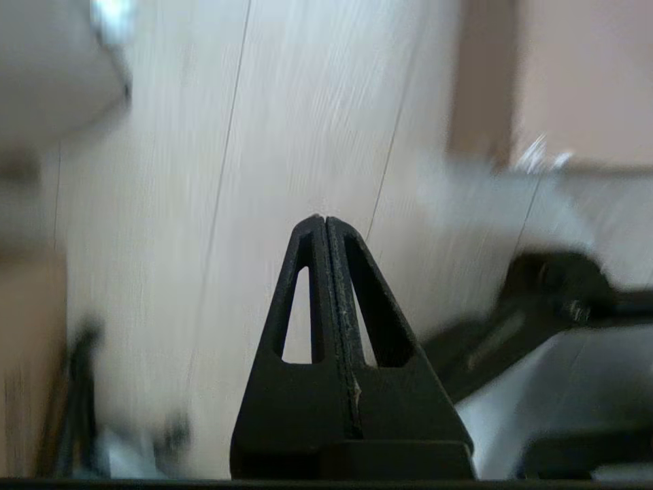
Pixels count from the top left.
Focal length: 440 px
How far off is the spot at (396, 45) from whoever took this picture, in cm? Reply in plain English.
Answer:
In this image, the depth of the spot at (396, 45) is roughly 57.5 cm.
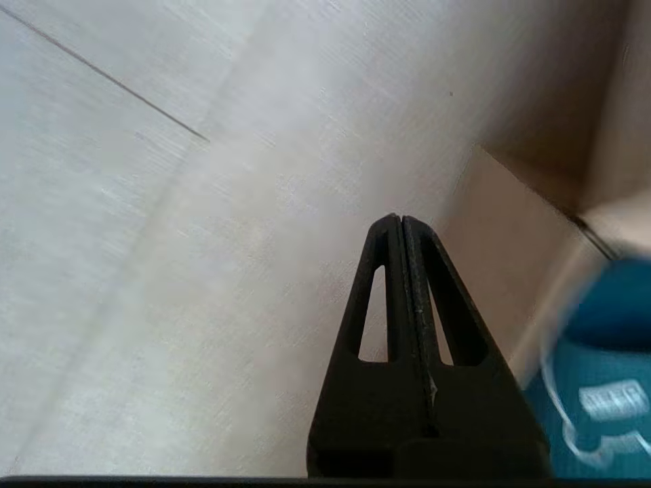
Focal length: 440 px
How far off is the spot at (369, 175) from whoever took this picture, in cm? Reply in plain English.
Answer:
In this image, the depth of the spot at (369, 175) is roughly 29.1 cm.
